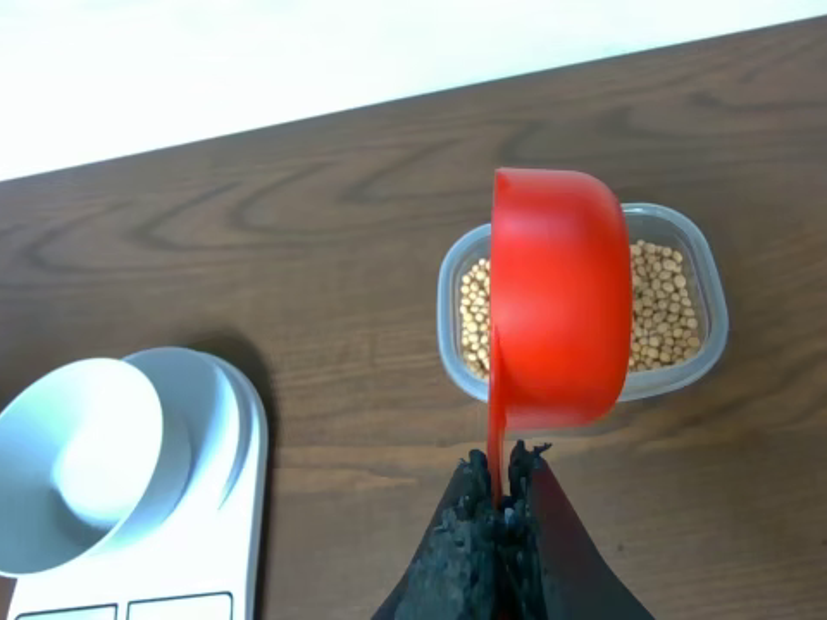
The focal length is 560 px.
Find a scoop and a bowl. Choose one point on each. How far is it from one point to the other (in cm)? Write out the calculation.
Scoop: pixel (562, 283), depth ≈ 9.7 cm
Bowl: pixel (74, 479), depth ≈ 34.8 cm
Difference across the image ≈ 29.4 cm
Depth difference = 34.8 - 9.7 = 25.1 cm
Straight-line distance = √(difference across the image² + depth difference²) = √(29.4² + 25.1²) = 38.7 cm
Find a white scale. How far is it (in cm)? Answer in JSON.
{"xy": [183, 576], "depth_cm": 32.8}
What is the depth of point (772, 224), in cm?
40.2
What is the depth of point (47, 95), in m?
0.47
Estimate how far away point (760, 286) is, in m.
0.38
